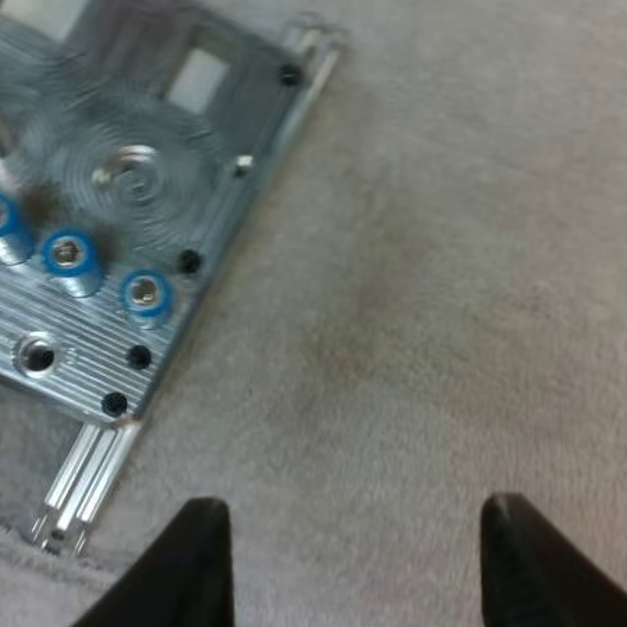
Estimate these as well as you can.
Quick one: is the blue cylinder @ (71,259) under 3 cm wide?
Yep.
